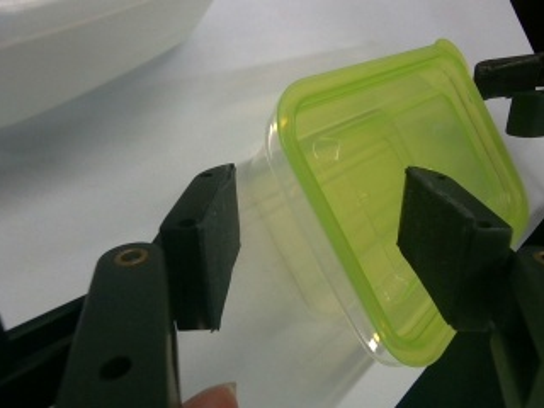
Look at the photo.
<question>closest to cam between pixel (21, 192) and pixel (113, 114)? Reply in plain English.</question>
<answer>From the camera's viewpoint, the closer of pixel (21, 192) and pixel (113, 114) is pixel (21, 192).</answer>
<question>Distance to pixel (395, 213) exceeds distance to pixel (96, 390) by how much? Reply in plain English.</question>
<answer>Depth-wise, pixel (395, 213) exceeds pixel (96, 390) by 17.0 centimetres.</answer>
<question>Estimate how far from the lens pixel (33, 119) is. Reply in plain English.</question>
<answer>The depth at pixel (33, 119) is 12.6 centimetres.</answer>
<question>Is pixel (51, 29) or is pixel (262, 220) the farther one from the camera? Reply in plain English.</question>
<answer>In this photo, of pixel (51, 29) and pixel (262, 220), the more distant one is pixel (262, 220).</answer>
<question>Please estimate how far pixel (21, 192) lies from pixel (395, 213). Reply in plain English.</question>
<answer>The straight-line distance between pixel (21, 192) and pixel (395, 213) is 17.7 centimetres.</answer>
